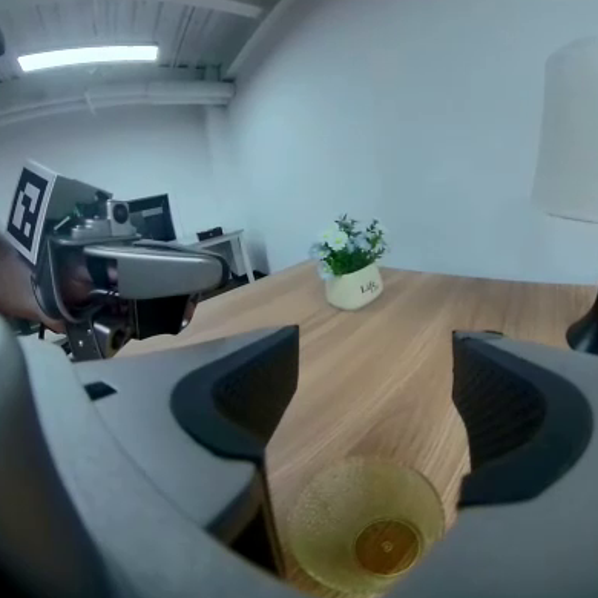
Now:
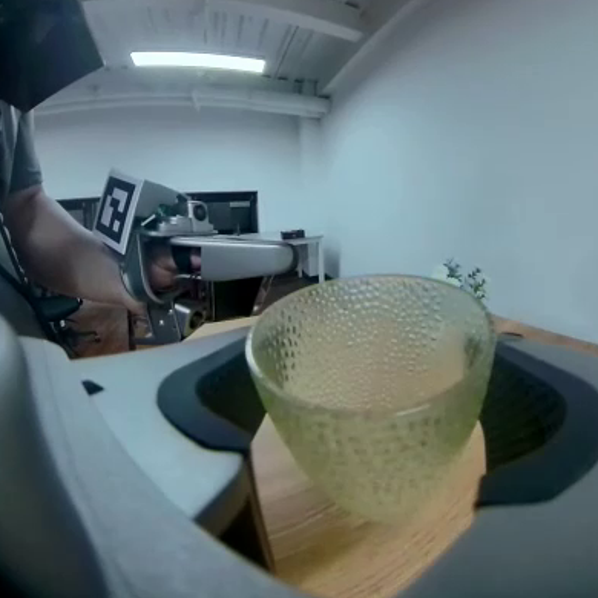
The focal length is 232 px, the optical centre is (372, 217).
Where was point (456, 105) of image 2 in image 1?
[357, 71]
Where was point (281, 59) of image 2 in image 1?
[179, 44]
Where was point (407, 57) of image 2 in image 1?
[307, 29]
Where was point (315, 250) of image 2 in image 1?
[238, 247]
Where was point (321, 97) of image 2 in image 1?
[224, 81]
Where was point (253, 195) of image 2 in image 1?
[164, 199]
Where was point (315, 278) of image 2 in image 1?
[244, 277]
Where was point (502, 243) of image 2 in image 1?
[417, 203]
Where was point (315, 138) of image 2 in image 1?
[221, 127]
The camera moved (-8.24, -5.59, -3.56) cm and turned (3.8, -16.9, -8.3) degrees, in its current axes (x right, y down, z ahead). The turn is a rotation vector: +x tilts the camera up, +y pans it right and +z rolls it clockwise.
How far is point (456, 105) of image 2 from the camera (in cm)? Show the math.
Match in image 1: (357, 71)
Lens distortion: too large to triangulate
Estimated depth ≈ 101.1 cm
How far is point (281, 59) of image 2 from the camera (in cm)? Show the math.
Match in image 1: (179, 44)
Lens distortion: too large to triangulate
Estimated depth ≈ 196.9 cm
